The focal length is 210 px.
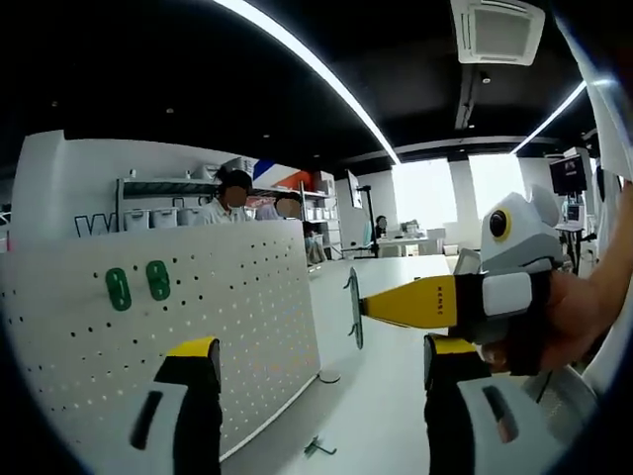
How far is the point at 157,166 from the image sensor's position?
1975 mm

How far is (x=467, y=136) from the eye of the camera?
3.39 metres

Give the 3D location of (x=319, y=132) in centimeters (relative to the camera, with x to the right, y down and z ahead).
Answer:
(0.1, -201.8, 348.9)

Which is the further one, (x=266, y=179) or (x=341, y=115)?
(x=266, y=179)

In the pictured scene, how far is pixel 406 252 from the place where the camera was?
4.17 m

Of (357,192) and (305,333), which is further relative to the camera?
(357,192)

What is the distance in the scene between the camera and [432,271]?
3.854ft

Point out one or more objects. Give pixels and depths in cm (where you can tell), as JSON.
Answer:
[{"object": "hook assembly", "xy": [353, 309]}, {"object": "board stand people", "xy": [232, 195], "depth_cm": 121.4}, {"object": "white table", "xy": [396, 396], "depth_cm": 31.8}, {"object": "long ceiling light", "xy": [316, 69], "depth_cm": 146.0}, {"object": "mounting plate", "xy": [197, 318], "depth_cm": 21.5}]

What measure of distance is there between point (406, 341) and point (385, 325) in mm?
136

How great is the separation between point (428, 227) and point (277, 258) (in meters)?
5.38

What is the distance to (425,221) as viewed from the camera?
4921 mm

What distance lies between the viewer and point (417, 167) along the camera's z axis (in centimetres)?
492.0

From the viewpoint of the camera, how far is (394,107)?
2923 millimetres

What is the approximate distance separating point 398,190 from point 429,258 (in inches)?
163.62

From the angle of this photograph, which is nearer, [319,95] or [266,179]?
[319,95]

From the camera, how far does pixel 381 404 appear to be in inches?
12.04

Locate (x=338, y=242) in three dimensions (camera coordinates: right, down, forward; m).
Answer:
(0.436, 0.028, 4.844)

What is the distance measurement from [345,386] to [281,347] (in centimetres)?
18.5
